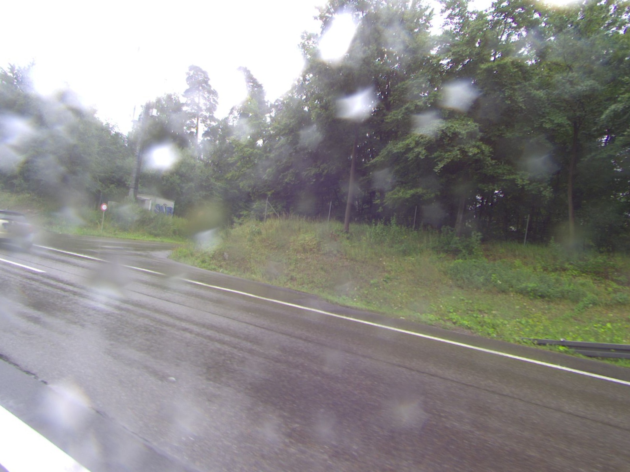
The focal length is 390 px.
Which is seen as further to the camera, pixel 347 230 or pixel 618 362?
pixel 347 230

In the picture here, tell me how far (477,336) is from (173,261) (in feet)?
46.1

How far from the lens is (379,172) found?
67.7 feet

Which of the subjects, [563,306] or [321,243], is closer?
[563,306]

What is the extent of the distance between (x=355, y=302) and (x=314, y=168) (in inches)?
470

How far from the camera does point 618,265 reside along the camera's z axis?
47.1 feet

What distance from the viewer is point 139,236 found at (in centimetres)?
3487

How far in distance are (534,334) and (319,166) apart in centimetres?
1511

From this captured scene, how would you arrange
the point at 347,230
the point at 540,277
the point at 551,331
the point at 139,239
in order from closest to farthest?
1. the point at 551,331
2. the point at 540,277
3. the point at 347,230
4. the point at 139,239

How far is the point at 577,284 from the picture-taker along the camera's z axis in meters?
12.5

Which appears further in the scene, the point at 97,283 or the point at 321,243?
the point at 321,243

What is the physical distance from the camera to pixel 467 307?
39.1 ft

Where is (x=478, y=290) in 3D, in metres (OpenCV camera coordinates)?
(5.49, 1.77, 13.08)

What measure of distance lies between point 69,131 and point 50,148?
431 cm

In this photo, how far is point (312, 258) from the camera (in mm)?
16577

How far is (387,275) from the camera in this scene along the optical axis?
1425cm

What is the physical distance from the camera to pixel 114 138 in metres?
56.3

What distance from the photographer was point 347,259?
52.2 feet

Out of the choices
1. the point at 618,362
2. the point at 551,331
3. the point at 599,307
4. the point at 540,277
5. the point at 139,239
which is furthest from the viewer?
the point at 139,239

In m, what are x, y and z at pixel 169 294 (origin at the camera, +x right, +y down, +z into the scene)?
(-3.43, 1.34, 9.07)

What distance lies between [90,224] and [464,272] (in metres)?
32.3

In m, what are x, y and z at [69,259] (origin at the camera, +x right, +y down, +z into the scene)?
(-8.42, 0.79, 13.14)

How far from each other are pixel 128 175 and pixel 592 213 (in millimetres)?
48305
